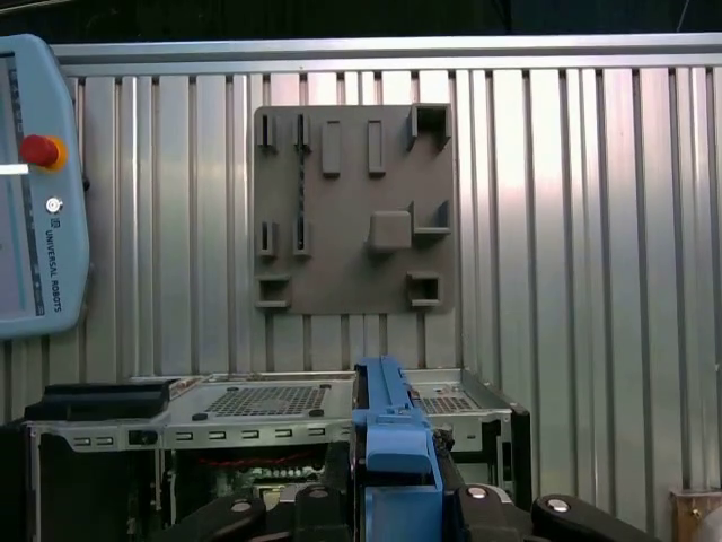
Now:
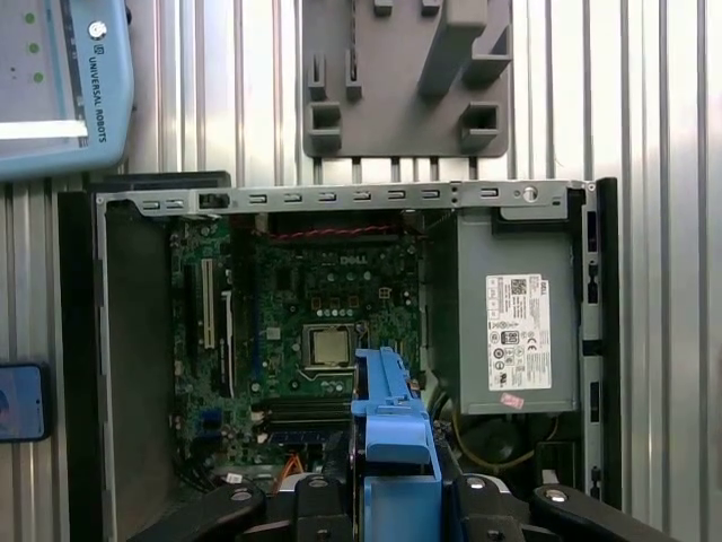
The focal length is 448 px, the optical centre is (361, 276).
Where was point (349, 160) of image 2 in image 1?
[300, 318]
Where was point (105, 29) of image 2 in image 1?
[62, 204]
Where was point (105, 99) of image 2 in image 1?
[60, 271]
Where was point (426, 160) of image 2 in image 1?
[376, 317]
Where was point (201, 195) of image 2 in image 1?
[130, 432]
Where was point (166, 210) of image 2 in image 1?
[96, 447]
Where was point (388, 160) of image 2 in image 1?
[338, 318]
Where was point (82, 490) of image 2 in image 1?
out of view
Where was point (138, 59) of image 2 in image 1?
[96, 219]
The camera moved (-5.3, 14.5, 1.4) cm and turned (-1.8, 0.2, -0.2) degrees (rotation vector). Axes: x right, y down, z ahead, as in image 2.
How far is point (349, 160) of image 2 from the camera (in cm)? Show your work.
Match in image 1: (300, 318)
Lens distortion: small
Corrected for the turn = (300, 318) rotated by (1.8, -0.2, 0.2) degrees = (298, 304)
Shift in y = 304 - 160 = 144 px
Pixels from centre = 304 - 276 = 28 px
Depth = (focal length × move down - pixels from centre × move ahead) / shift = (448 × 14.5 - 28 × 1.4) / 144 = (6496 - 39.2) / 144 = 6456.8 / 144 = 44.8 cm
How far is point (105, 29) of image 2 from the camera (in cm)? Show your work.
Match in image 1: (62, 204)
Lens distortion: small
Corrected for the turn = (62, 204) rotated by (1.8, -0.2, 0.2) degrees = (58, 188)
Shift in y = 188 - 29 = 159 px
Pixels from centre = 188 - 276 = -88 px
Depth = (focal length × move down - pixels from centre × move ahead) / shift = (448 × 14.5 - (-88) × 1.4) / 159 = (6496 - (-123.2)) / 159 = 6619.2 / 159 = 41.6 cm
